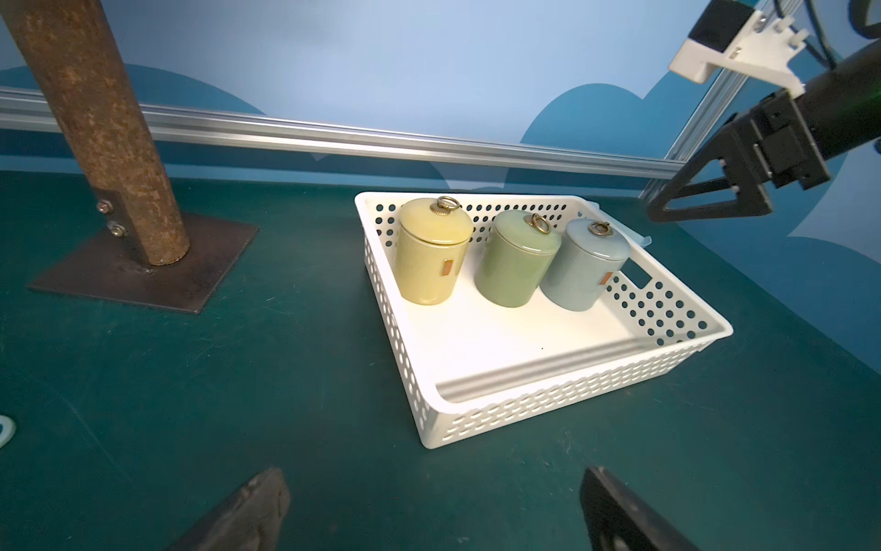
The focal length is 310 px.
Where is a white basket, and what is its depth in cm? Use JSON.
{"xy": [493, 364], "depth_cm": 31.1}
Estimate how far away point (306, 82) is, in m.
0.425
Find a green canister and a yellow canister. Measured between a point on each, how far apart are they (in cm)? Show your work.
Green canister: pixel (524, 244), depth: about 31.9 cm
Yellow canister: pixel (436, 224), depth: about 30.0 cm
Difference across the image: about 9.3 cm
Depth difference = 31.9 - 30.0 = 1.9 cm
Distance = sqrt(difference across the image^2 + depth difference^2) = sqrt(9.3^2 + 1.9^2) = 9.5 cm
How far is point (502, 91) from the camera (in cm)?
51.1
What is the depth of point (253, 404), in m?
0.243
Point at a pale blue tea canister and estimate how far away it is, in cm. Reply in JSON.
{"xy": [594, 249], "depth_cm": 34.2}
